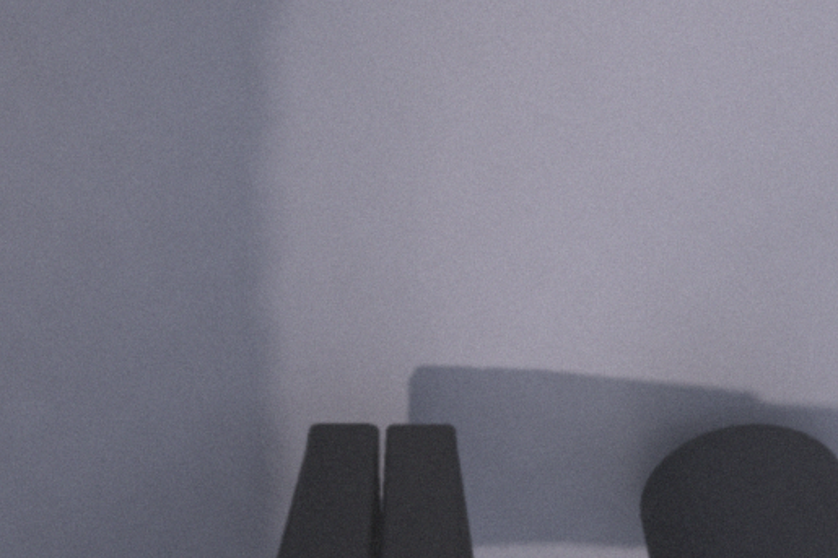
1. what's the in-plane offset to the bowl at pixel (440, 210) from the tool tip's line
Use a full sentence.
In the wrist camera view, aligning the jaws with the bowl takes a move of 7 mm right and 32 mm up.
2. What is the separation between the fingertips and the cap? Tell me briefly.
The cap sits 41 mm from the gripper's fingertips.
3. How far does the spot at pixel (773, 210) sit to either side of the jaws? Use a full sentence.
Measured sideways from the fingers, the position of the spot at pixel (773, 210) is 42 mm right.
4. Left of the end effector or right of it, where's the spot at pixel (825, 410)? Use a full sentence.
To grasp the spot at pixel (825, 410), the jaws have to slide right.
5. Tell me whether the spot at pixel (562, 457) sits left of the fingers. Reply YES or NO.
NO
6. How far forward until the jaws are level with the bowl? Use a full sentence.
In the gripper's forward direction, the gap from the tips to the bowl measures 11 mm.
7. Question for the scene: gripper goes 20 mm ahead in its facing direction — is the spot at pixel (825, 410) still beyond it? Reply YES or NO.
NO
